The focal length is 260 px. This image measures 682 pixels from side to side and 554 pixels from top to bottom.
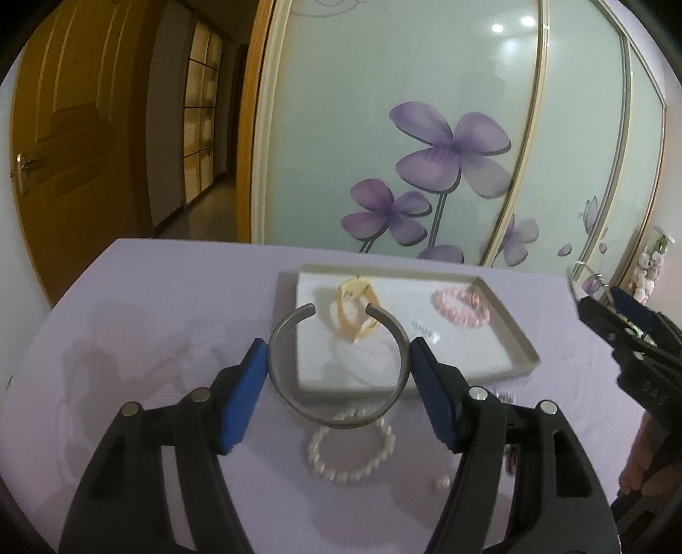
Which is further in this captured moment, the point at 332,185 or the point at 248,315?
the point at 332,185

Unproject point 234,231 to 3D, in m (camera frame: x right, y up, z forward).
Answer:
(-0.950, 0.423, 2.201)

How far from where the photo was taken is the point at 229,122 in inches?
112.87

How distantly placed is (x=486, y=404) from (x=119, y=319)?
1.182 feet

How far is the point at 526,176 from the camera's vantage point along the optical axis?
2.368ft

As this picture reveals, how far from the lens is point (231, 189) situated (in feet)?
10.142

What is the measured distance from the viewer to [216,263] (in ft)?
1.195

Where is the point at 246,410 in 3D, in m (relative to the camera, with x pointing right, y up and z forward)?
(-0.034, -0.048, 0.082)

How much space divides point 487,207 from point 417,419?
0.801 m

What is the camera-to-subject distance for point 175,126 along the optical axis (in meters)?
1.659

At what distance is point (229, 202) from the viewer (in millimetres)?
2723

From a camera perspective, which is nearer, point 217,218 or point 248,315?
point 248,315

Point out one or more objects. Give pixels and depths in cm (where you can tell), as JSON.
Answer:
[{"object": "pearl bracelet", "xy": [350, 453]}, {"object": "cream bracelet", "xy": [356, 305]}, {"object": "grey open cuff bangle", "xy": [336, 420]}, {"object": "white tray", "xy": [517, 341], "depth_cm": 29.6}, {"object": "pink bead bracelet", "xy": [462, 307]}]

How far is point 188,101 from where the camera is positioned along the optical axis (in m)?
1.742

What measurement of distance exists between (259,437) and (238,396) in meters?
0.138

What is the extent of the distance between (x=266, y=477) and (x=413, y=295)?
302 mm

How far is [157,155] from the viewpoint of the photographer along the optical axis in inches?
58.17

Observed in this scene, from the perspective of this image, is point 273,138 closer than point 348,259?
No
